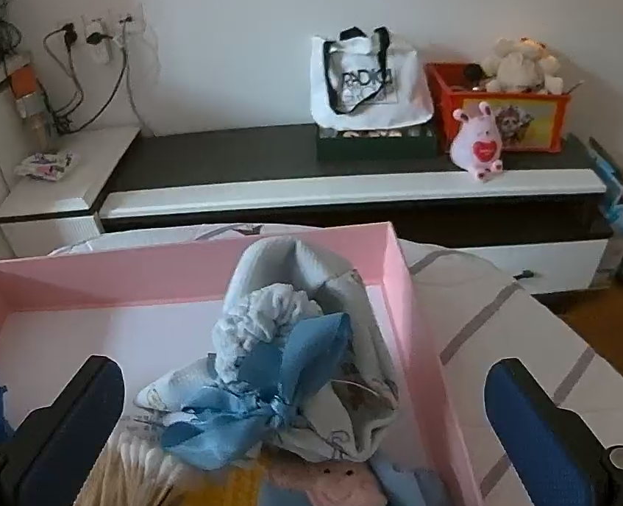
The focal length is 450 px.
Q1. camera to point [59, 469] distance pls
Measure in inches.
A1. 2.8 in

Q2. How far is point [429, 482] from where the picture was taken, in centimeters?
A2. 16.1 cm

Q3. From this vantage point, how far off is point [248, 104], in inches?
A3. 45.2 in

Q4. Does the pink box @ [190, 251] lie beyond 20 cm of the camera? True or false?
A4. True

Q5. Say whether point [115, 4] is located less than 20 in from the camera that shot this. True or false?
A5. False

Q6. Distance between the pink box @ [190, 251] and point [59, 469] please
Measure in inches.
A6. 7.7 in

